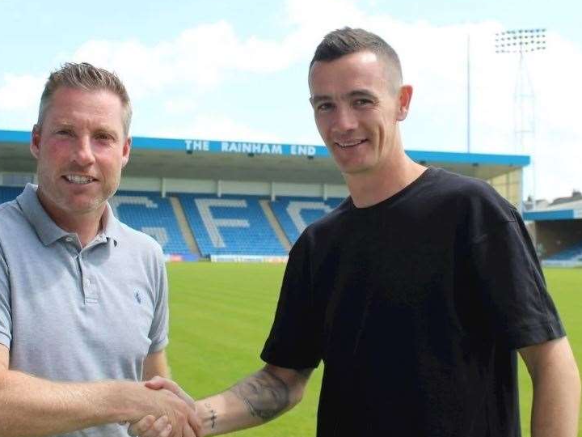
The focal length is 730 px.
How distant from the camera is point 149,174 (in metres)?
54.3

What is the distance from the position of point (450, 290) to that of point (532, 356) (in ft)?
0.99

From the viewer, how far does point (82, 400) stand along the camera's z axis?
78.8 inches

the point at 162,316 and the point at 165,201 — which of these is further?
the point at 165,201

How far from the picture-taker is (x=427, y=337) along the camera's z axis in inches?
85.2

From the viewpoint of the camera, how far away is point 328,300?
95.0 inches

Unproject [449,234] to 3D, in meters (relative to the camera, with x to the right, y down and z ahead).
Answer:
(0.47, 0.05, 2.19)

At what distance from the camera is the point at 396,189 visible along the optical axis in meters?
2.33

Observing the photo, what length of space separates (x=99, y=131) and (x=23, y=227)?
394mm

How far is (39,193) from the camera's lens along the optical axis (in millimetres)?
2350

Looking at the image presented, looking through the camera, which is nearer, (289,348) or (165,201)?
(289,348)

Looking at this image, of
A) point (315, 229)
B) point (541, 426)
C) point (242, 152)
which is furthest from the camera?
point (242, 152)

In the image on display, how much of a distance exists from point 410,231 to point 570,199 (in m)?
74.0

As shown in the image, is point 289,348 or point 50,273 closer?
point 50,273

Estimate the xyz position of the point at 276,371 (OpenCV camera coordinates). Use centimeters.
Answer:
(-6, 58, 273)

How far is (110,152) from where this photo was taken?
239cm

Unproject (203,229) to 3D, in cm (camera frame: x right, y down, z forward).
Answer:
(-626, 78, 5154)

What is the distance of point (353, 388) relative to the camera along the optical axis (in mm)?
2251

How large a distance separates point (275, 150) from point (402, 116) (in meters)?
46.0

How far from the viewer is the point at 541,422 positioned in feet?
6.89

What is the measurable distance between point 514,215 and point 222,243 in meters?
48.2

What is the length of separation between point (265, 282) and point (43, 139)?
2075 centimetres

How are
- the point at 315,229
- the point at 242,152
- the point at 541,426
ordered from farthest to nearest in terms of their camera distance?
the point at 242,152, the point at 315,229, the point at 541,426
